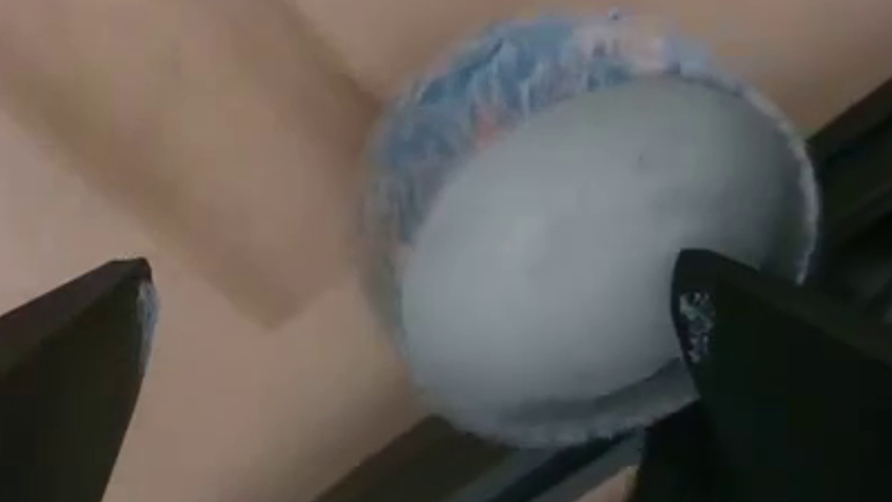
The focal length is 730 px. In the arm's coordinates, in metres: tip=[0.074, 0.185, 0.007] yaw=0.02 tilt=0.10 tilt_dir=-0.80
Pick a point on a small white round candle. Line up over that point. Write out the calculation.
Small white round candle: pixel (594, 233)
Spot straight below the gripper: (422, 276)
Offset right in the image ≈ 0.022 m
Offset up in the image ≈ 0.012 m
Image right, in the arm's axes = (cos(yaw), sin(yaw)) = (cos(0.02), sin(0.02)) = (1.000, 0.020)
Image up, in the arm's axes = (-sin(yaw), cos(yaw)) = (-0.020, 1.000)
Move = offset right × image right + offset up × image up = 0.022 × (1.000, 0.020) + 0.012 × (-0.020, 1.000) = (0.022, 0.012) m
Goal = tip + move = (0.074, 0.185) + (0.022, 0.012) = (0.096, 0.197) m
Length of the move = √(0.022² + 0.012²) = 0.025 m
Lined up before the move (within 0.02 m)? 0.025 ≥ 0.02, so no
